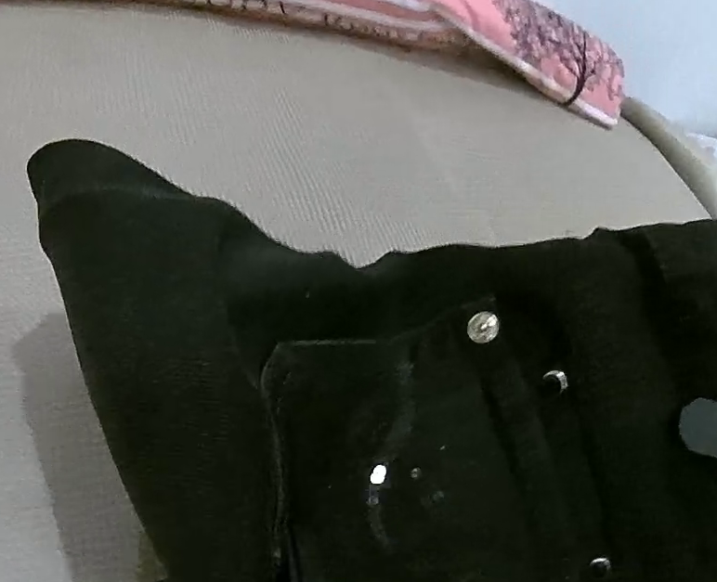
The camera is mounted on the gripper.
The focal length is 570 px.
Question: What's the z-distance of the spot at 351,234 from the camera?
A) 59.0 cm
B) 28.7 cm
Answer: B

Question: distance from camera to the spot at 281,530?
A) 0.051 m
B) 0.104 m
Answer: B

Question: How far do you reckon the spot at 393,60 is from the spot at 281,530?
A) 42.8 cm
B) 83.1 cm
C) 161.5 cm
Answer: A

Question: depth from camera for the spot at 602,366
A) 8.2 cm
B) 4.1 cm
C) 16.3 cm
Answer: C

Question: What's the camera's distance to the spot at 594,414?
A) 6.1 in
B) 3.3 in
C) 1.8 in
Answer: A

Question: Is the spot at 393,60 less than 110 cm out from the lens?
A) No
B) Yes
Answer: B

